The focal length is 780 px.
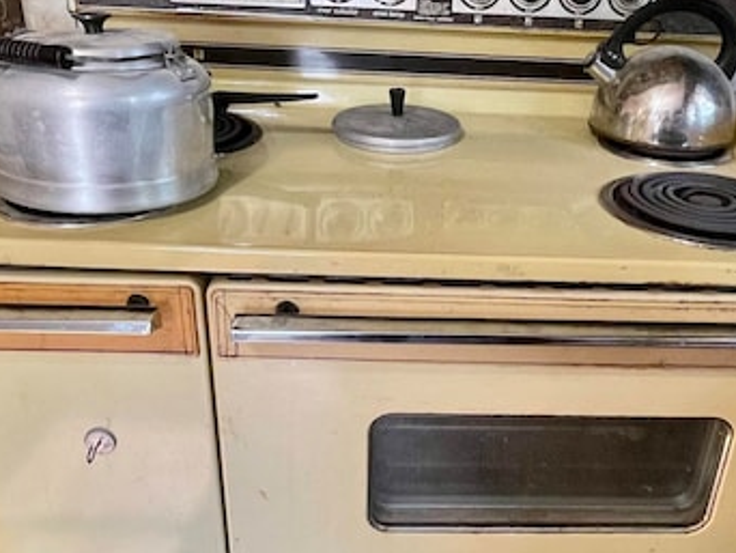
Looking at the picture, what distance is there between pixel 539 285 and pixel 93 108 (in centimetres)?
48

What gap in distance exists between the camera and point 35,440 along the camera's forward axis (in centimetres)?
92

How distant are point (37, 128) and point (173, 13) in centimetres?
49

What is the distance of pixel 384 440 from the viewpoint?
100 centimetres

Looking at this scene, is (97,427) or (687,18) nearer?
(97,427)

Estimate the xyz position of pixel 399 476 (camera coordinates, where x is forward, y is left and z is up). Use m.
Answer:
(1.01, -0.04, -0.26)

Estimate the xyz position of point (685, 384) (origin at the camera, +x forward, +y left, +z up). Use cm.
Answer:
(85, -36, -12)

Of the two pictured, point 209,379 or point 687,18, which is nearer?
point 209,379

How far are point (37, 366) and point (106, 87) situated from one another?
1.01 ft

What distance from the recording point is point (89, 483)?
3.09 ft

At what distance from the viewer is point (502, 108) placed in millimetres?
1282

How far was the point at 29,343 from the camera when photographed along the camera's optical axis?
0.86 meters

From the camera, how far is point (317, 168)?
3.39ft

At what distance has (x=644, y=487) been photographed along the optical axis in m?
1.00

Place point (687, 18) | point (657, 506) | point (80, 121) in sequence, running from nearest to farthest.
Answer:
point (80, 121), point (657, 506), point (687, 18)

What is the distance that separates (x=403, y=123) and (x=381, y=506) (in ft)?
1.75

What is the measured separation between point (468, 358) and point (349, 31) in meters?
0.64

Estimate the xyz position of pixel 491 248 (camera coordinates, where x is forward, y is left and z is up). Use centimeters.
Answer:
(82, -13, 3)

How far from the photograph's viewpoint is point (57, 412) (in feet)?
2.95

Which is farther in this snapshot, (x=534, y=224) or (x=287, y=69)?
(x=287, y=69)

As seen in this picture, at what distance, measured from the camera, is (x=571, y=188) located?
3.27 feet

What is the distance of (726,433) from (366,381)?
1.41ft

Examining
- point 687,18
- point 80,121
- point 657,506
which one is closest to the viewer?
point 80,121
